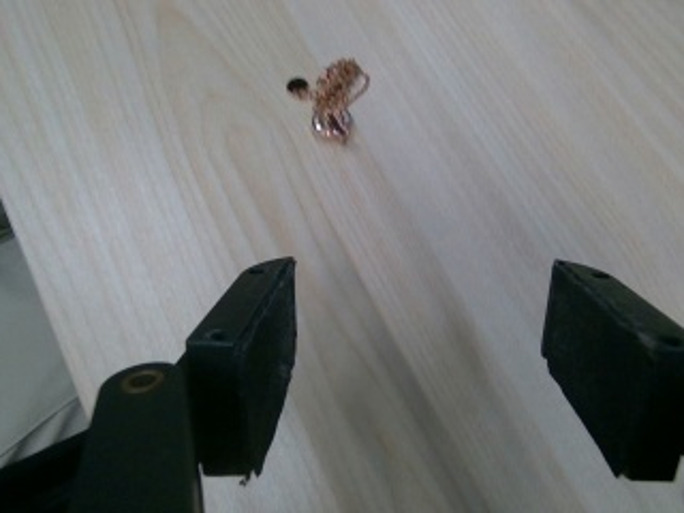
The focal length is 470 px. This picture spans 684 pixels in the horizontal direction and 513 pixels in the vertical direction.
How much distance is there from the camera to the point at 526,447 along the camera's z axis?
4.93 inches

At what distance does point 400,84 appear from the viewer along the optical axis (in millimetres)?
152

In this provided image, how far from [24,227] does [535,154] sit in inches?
6.25

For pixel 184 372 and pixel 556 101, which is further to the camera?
pixel 556 101

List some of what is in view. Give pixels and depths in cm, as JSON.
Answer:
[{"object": "desk", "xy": [565, 129], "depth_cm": 14.6}]

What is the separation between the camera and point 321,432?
12.9 centimetres

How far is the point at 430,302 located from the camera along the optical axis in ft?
0.444

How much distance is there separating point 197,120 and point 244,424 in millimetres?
111

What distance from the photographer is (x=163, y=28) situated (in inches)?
6.29

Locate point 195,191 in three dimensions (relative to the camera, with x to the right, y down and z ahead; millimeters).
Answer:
(-45, -20, 146)

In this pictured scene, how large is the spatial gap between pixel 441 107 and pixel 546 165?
38 millimetres

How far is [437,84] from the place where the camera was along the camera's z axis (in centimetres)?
15.1

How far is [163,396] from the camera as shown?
0.064 m

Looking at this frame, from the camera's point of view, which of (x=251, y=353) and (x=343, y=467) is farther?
(x=343, y=467)

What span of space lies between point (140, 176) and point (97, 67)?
42mm

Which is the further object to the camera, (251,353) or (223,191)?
(223,191)

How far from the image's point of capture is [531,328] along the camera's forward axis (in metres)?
0.132

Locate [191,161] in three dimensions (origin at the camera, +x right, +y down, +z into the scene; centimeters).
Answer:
(-4.7, -3.0, 14.9)
